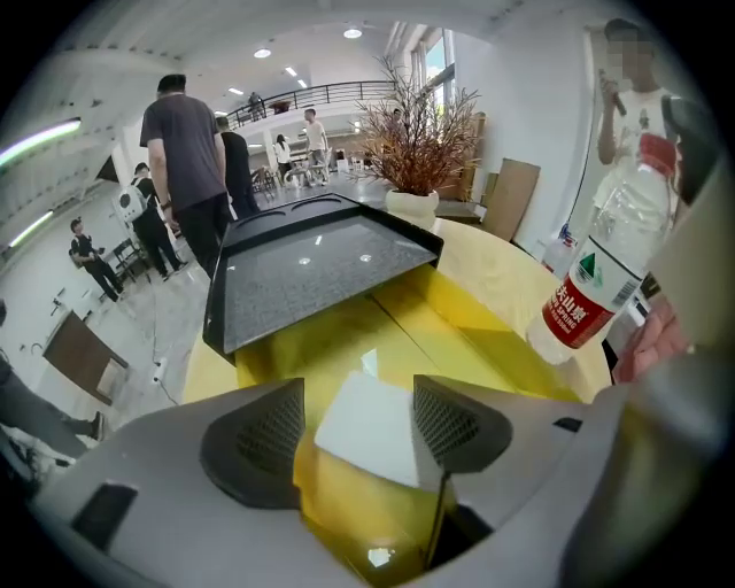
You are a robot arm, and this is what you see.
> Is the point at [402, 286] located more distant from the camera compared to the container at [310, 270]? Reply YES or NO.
YES
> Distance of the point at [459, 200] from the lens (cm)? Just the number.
217.8
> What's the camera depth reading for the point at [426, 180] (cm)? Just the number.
24.8
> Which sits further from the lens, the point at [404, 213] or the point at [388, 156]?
point at [404, 213]
